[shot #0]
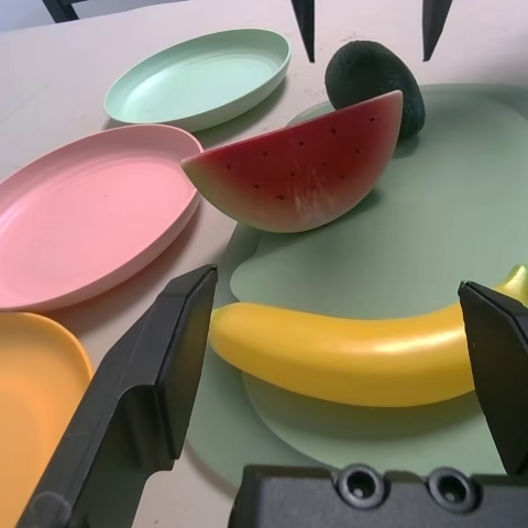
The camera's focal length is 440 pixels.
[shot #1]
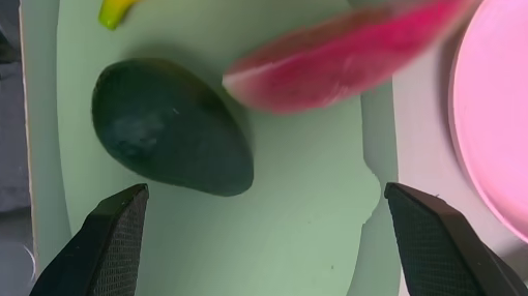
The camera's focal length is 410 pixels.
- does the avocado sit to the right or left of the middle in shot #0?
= right
